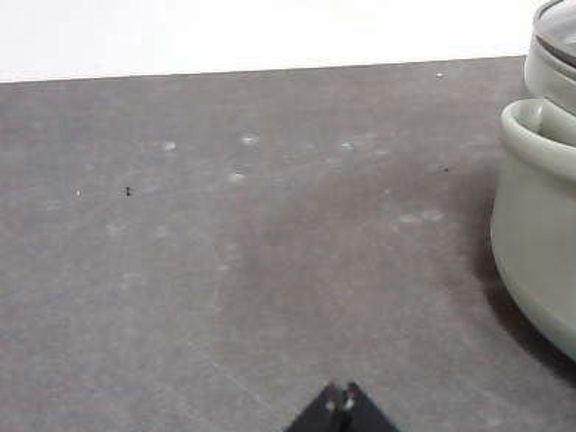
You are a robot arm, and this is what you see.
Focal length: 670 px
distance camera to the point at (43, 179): 49.9 centimetres
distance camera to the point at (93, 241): 41.8 centimetres
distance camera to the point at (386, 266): 38.3 centimetres
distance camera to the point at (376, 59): 75.2 centimetres
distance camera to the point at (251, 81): 69.5 centimetres
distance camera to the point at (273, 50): 73.0 centimetres
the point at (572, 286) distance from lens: 26.5 centimetres
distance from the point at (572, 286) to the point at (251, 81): 48.4 centimetres
